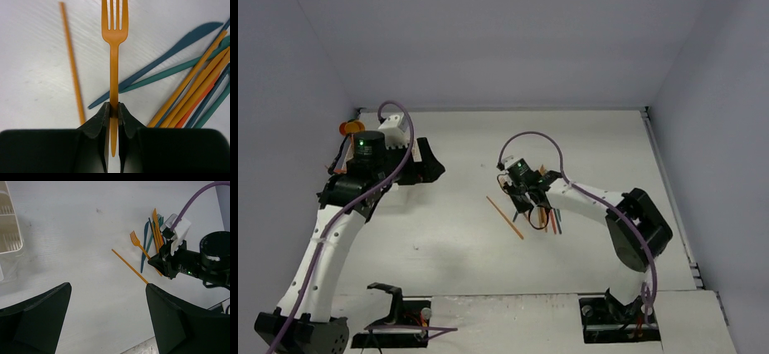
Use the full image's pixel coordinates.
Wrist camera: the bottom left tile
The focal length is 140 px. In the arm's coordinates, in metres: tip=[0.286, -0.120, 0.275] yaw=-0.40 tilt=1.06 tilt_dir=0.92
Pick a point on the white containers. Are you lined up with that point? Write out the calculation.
White containers: pixel (9, 228)
Going straight down, the gripper lands at: (73, 286)
Offset right in the picture ≈ -0.148 m
Offset up in the picture ≈ 0.123 m
Picture right, in the arm's axes = (cos(yaw), sin(yaw)) = (cos(-0.40), sin(-0.40)) = (0.921, -0.389)
Picture up, in the arm's axes = (-sin(yaw), cos(yaw)) = (0.389, 0.921)
Move = offset right * picture right + offset up * picture up = -0.148 * (0.921, -0.389) + 0.123 * (0.389, 0.921) = (-0.088, 0.171) m
Target = tip + move = (0.286, -0.120) + (-0.088, 0.171) = (0.198, 0.051) m
Length of the move = sqrt((-0.088)^2 + 0.171^2) = 0.192 m
Lined up (within 0.02 m)? 0.192 >= 0.02, so no
